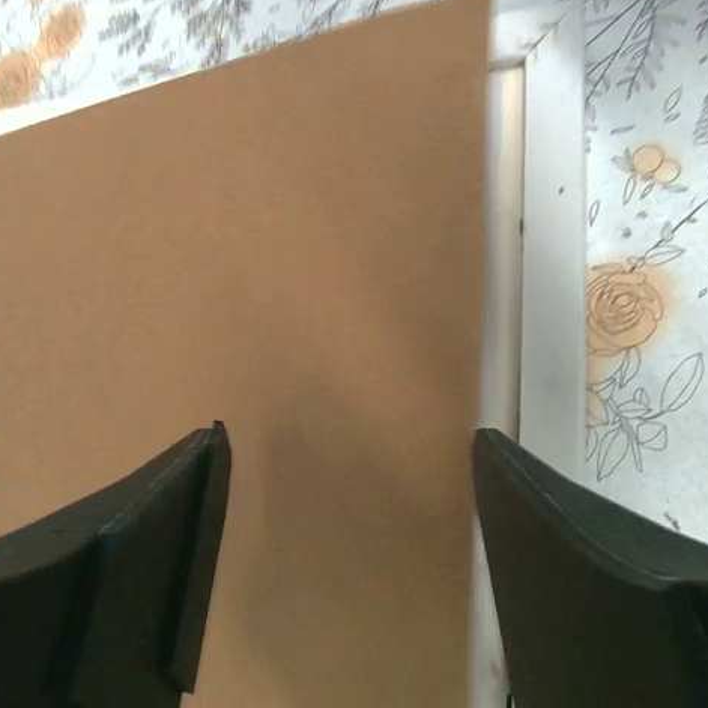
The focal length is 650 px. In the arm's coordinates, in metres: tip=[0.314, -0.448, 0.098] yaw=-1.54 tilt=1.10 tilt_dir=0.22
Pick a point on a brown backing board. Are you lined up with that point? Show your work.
Brown backing board: pixel (190, 257)
Where the gripper would land if lowered vertically: (405, 446)
Offset right in the image ~ -0.083 m
Offset up in the image ~ 0.071 m
Image right, in the arm's axes = (cos(yaw), sin(yaw)) = (cos(-1.54), sin(-1.54)) = (0.031, -1.000)
Image up, in the arm's axes = (-sin(yaw), cos(yaw)) = (1.000, 0.031)
Move = offset right * image right + offset up * image up = -0.083 * (0.031, -1.000) + 0.071 * (1.000, 0.031) = (0.068, 0.085) m
Target = tip + move = (0.314, -0.448) + (0.068, 0.085) = (0.382, -0.363) m
Length of the move = sqrt(0.068**2 + 0.085**2) = 0.109 m
Lined up (within 0.02 m)? 0.109 >= 0.02, so no
